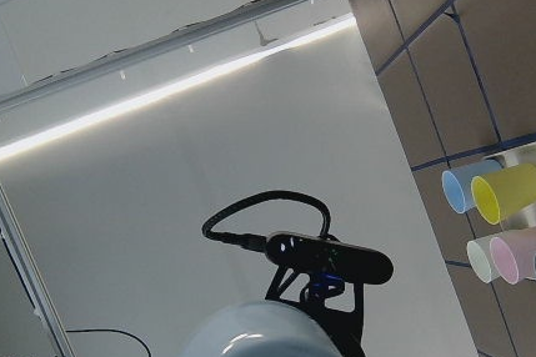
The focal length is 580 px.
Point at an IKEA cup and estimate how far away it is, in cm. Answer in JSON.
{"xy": [509, 190], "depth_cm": 82.9}
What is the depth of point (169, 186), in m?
2.447
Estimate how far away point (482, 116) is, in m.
0.953
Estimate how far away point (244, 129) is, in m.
2.444
